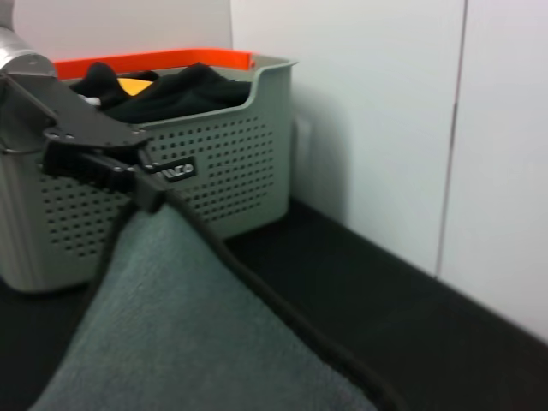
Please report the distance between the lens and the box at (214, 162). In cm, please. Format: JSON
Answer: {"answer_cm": 55.3}
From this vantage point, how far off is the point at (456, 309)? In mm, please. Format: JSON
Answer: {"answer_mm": 508}
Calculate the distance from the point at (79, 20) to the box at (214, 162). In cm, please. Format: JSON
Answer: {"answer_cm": 28.9}
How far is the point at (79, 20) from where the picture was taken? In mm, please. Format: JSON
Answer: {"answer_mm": 667}
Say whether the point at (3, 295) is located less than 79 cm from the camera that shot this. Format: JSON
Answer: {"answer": true}
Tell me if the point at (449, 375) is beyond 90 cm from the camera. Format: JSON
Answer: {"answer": false}
